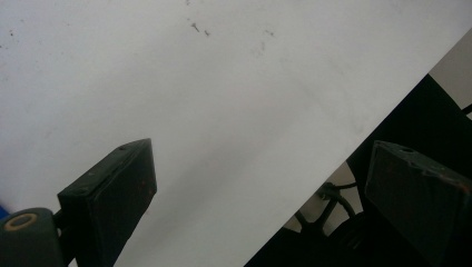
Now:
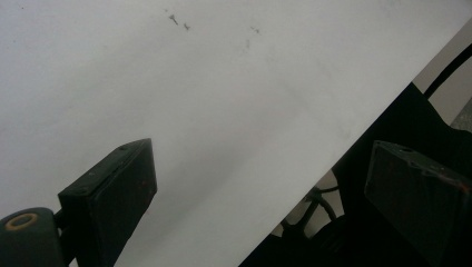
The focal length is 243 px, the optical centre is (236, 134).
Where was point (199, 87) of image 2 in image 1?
[219, 88]
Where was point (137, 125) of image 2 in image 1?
[165, 123]
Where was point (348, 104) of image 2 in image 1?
[361, 100]
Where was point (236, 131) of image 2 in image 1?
[253, 128]
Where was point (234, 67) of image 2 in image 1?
[250, 68]
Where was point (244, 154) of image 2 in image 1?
[261, 148]
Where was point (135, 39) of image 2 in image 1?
[161, 46]
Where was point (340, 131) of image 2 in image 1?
[352, 126]
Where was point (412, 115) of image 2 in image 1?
[429, 109]
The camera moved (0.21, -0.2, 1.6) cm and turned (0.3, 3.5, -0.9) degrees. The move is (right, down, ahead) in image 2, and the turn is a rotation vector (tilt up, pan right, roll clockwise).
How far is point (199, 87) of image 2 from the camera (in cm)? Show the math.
Match in image 1: (219, 88)
Lens distortion: small
Without the rotation = (219, 88) rotated by (-0.3, -3.5, 0.9) degrees = (205, 89)
Parallax in x = 205 − 199 = 6 px, too small to triangulate
Depth by eye ≈ 17.7 cm
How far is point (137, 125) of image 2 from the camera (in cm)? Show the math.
Match in image 1: (165, 123)
Lens distortion: small
Without the rotation = (165, 123) rotated by (-0.3, -3.5, 0.9) degrees = (149, 123)
Parallax in x = 149 − 137 = 12 px
Pixels from centre = 149 − 236 = -87 px
Depth = (focal length × move right − pixels from centre × move ahead) / parallax = (243 × 0.21 − (-87) × 1.6) / 12 = (51.03 − (-139.2)) / 12 = 190.23 / 12 = 15.9 cm
